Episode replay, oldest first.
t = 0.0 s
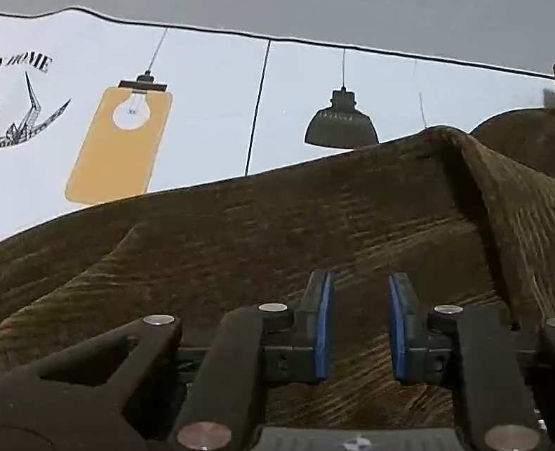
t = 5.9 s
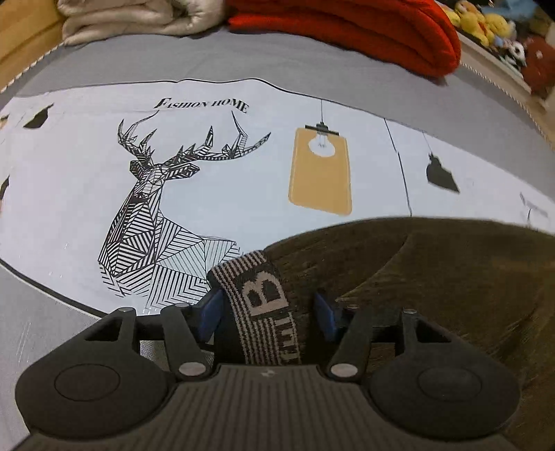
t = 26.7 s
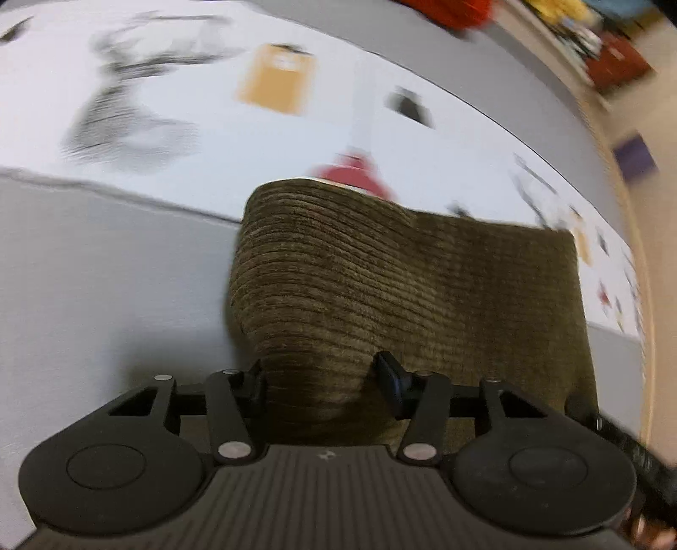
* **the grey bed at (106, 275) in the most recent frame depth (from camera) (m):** 0.18
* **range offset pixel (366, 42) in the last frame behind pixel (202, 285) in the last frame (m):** 0.16
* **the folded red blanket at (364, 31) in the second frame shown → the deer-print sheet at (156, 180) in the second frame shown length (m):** 0.56
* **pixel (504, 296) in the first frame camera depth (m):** 0.29
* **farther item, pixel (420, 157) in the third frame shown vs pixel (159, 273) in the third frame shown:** pixel (420, 157) in the third frame shown
